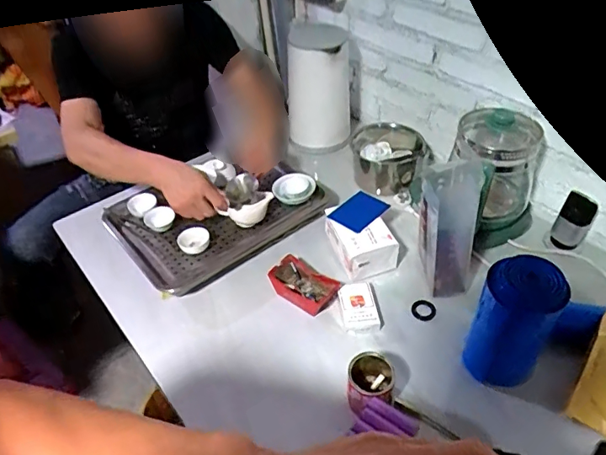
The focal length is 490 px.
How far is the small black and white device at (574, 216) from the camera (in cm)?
86.0
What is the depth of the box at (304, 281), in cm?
83.1
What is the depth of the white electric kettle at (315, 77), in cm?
111.0
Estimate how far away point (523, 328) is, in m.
0.610
